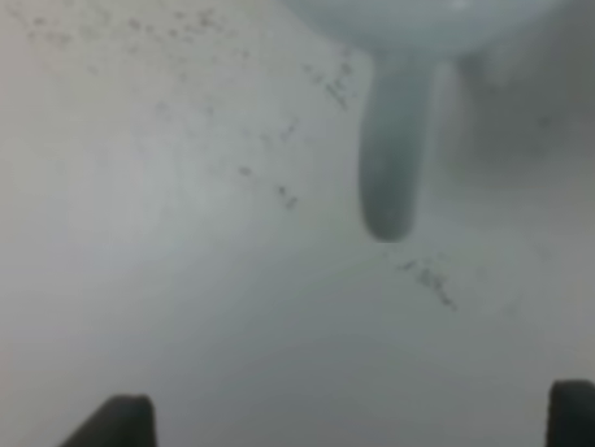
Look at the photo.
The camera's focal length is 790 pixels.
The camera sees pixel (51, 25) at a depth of 208 millimeters.
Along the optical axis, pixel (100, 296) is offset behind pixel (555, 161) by 41 millimeters.
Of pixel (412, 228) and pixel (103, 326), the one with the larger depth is pixel (103, 326).
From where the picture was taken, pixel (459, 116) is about 191 millimeters away.
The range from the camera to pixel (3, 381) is 249 millimeters.
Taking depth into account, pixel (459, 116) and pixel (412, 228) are 31 millimeters apart.
